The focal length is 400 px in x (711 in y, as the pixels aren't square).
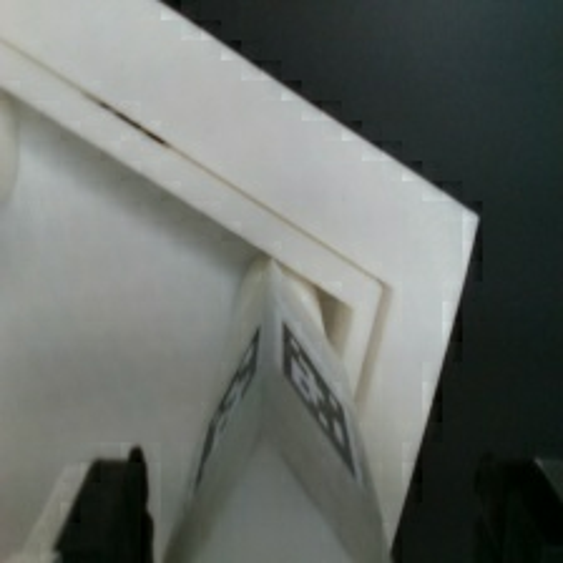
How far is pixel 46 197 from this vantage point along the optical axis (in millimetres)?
139

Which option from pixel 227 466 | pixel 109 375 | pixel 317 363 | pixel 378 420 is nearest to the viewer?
pixel 227 466

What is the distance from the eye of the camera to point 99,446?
0.153 metres

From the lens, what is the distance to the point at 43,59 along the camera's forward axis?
0.355 feet

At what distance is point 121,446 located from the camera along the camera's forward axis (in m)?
0.153

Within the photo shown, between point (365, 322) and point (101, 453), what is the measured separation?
0.343ft

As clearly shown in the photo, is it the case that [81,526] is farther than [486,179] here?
No

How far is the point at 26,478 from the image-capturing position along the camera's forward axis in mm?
154

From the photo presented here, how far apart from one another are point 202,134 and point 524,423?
140 mm

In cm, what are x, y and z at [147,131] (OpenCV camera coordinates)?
(-4.0, -2.3, 11.4)

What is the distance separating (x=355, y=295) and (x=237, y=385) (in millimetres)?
49

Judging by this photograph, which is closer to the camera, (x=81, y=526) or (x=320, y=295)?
(x=81, y=526)

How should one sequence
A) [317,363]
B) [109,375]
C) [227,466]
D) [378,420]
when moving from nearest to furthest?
1. [227,466]
2. [317,363]
3. [378,420]
4. [109,375]

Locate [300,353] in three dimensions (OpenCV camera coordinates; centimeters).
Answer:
(0.3, 1.0, 9.0)

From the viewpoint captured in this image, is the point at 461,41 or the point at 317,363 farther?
the point at 461,41

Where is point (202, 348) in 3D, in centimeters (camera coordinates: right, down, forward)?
(-3.1, 1.5, 14.8)

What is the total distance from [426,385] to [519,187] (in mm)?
60

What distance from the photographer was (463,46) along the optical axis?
139 millimetres

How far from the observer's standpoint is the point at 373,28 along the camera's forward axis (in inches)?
5.42

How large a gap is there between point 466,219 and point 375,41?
0.047 m

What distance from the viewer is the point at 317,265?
0.120m

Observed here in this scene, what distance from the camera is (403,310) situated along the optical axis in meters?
0.122

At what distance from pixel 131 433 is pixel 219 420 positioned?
0.264 feet
